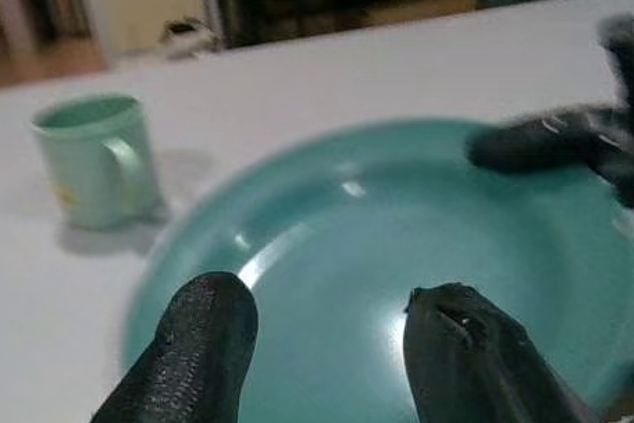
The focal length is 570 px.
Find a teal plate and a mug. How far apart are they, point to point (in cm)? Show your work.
Teal plate: at (374, 212), depth ≈ 30.7 cm
Mug: at (92, 135), depth ≈ 38.6 cm
Gap in the image plane ≈ 18.7 cm
Depth gap = 38.6 - 30.7 = 7.9 cm
Straight-line distance = sqrt(gap in the image plane^2 + depth gap^2) = sqrt(18.7^2 + 7.9^2) = 20.3 cm
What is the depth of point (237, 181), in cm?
33.7
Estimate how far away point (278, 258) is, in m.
0.30
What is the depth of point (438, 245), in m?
0.28
